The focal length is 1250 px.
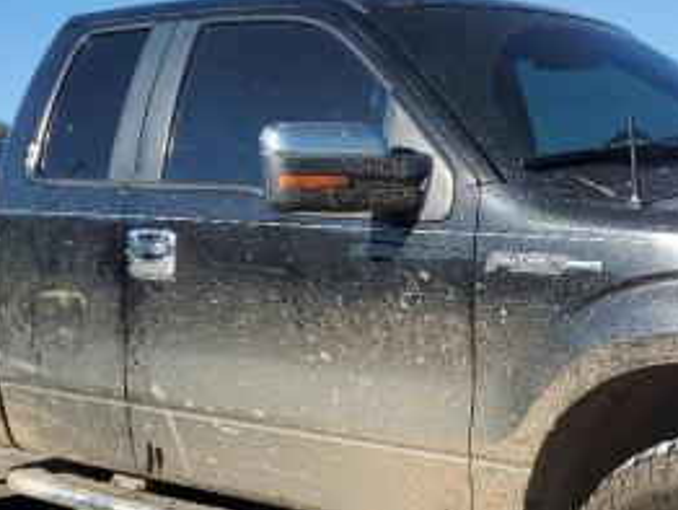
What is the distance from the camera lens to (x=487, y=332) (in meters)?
3.14

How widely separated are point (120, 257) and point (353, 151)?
1197 mm

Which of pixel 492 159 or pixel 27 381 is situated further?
pixel 27 381

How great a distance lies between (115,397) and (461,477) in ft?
4.62

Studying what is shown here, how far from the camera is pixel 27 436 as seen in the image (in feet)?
15.2

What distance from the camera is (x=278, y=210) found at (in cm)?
355

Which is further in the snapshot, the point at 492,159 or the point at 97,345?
the point at 97,345

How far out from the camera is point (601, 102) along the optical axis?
3.71m

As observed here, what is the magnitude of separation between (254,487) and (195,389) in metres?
0.35

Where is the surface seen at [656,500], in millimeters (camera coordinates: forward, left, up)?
(2754, -720, -560)

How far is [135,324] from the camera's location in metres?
4.07

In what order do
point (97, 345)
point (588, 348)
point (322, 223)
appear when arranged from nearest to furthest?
point (588, 348), point (322, 223), point (97, 345)

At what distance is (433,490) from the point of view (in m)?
3.30

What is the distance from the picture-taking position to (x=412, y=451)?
131 inches

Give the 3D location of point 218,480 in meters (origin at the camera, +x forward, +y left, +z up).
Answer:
(3.90, 0.37, -0.70)

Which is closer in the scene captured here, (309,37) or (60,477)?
(309,37)

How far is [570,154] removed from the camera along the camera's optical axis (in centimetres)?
339

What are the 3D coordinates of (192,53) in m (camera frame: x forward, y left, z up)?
(4.24, 0.46, 0.65)

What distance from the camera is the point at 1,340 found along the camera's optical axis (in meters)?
4.61

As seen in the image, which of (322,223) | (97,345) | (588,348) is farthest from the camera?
(97,345)

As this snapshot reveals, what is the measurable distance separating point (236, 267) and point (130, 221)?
0.54 metres

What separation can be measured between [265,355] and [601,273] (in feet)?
3.75

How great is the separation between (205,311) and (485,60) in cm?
111
